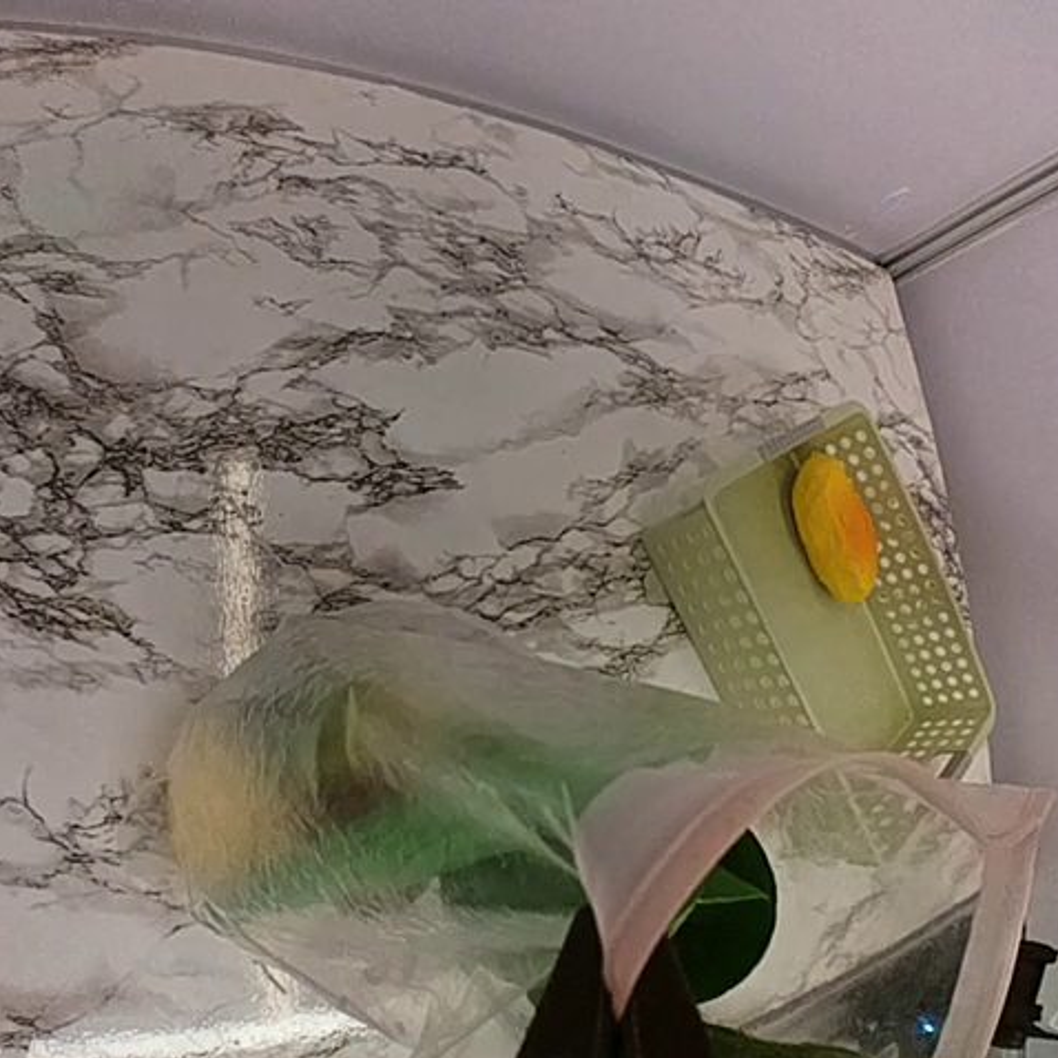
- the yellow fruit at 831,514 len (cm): 11.9
